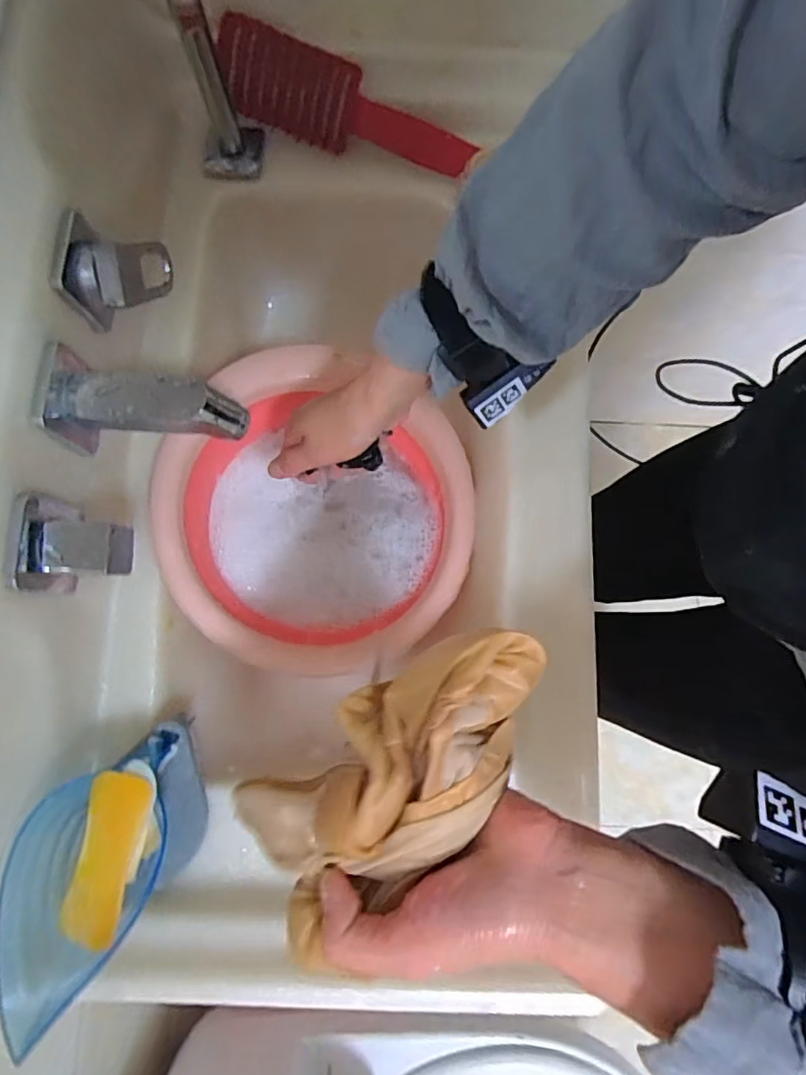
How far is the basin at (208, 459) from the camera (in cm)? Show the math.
Edge pixels: (312, 344), (312, 676)
Real span ~ 30.0 cm
Span in pixels = 676 - 344 = 332 px
Focal length ~ 560 px
Depth = focal length * real span / span in pixels = 560 * 30.0 / 332 = 50.6 cm
